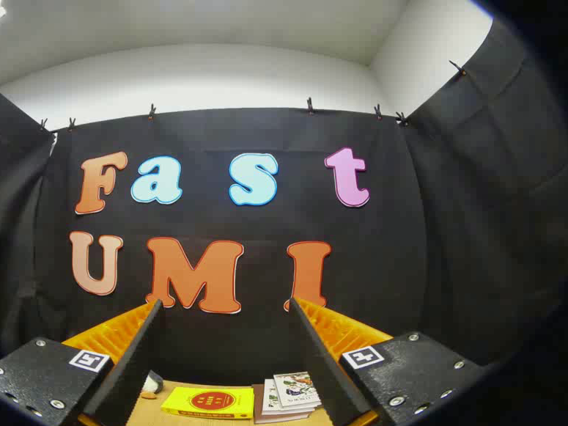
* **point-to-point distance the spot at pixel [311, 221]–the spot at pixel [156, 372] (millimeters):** 956
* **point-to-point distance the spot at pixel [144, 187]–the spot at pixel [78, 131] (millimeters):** 739
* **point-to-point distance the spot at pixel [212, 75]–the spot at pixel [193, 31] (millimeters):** 892
